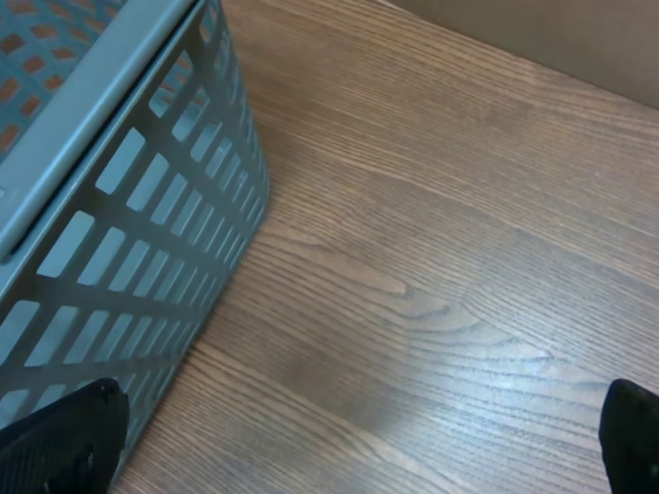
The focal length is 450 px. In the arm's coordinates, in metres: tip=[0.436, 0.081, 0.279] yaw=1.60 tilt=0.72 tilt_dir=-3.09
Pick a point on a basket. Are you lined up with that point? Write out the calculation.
Basket: pixel (69, 206)
Where the gripper would land, going straight down: (365, 379)
Offset right in the picture: about -0.088 m
Offset up in the picture: about 0.055 m
Picture right, in the arm's axes = (cos(yaw), sin(yaw)) = (cos(1.60), sin(1.60)) = (-0.029, 1.000)
Picture up, in the arm's axes = (-sin(yaw), cos(yaw)) = (-1.000, -0.029)
Move = offset right * picture right + offset up * picture up = -0.088 * (-0.029, 1.000) + 0.055 * (-1.000, -0.029) = (-0.052, -0.090) m
Target = tip + move = (0.436, 0.081) + (-0.052, -0.090) = (0.384, -0.009) m
Distance to move = sqrt((-0.052)^2 + (-0.090)^2) = 0.104 m
Lined up (within 0.02 m)? 0.104 >= 0.02, so no
